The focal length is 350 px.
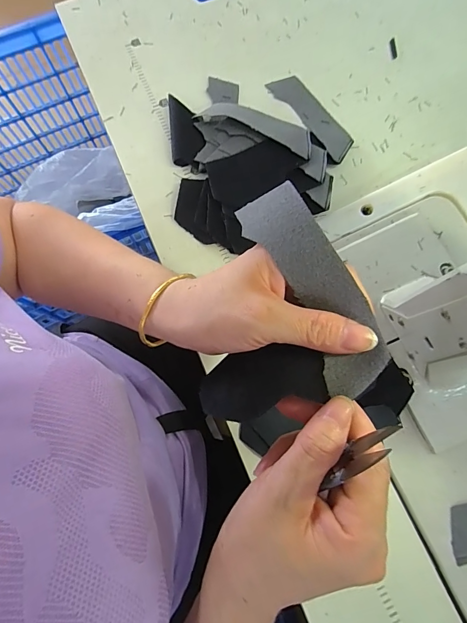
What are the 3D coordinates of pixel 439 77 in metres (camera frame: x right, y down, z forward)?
(0.244, -0.277, 0.415)

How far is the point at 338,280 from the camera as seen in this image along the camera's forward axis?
188mm

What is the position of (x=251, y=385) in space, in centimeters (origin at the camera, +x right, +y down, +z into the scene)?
(1.1, 4.3, 20.3)

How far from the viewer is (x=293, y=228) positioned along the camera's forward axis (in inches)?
7.39

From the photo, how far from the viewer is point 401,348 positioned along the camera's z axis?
31.5cm

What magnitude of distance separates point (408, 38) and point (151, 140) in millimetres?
340

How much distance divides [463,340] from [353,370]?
0.293ft

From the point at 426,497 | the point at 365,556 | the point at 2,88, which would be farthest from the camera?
the point at 2,88

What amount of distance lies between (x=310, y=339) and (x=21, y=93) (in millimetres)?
869

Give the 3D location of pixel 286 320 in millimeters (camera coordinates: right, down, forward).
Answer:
(27, 5, 181)

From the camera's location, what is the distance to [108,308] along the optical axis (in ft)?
0.880

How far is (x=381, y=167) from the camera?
1.267ft

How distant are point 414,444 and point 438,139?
32.8 centimetres

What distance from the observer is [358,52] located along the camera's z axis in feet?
1.392

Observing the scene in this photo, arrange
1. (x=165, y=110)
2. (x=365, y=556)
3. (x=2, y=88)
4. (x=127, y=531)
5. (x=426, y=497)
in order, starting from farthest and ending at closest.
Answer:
(x=2, y=88), (x=165, y=110), (x=426, y=497), (x=127, y=531), (x=365, y=556)

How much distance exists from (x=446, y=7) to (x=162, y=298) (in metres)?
0.542

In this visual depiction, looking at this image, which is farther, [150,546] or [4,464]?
[150,546]

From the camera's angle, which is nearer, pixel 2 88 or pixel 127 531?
pixel 127 531

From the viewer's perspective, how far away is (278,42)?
427 mm

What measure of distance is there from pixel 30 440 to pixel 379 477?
0.163 meters

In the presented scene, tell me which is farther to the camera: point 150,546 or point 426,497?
point 426,497

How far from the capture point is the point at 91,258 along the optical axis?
263 millimetres

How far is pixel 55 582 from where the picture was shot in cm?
15.0
